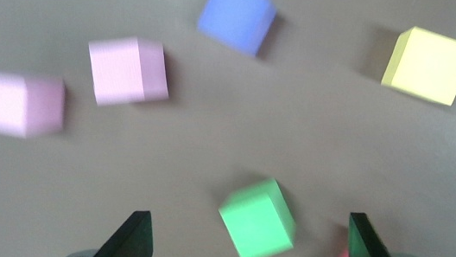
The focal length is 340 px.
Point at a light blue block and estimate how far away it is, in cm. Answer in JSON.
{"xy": [238, 14], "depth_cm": 35.2}
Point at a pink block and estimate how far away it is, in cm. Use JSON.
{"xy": [129, 74], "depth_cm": 37.2}
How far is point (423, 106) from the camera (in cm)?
39.1
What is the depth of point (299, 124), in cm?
41.3
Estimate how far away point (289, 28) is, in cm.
40.5
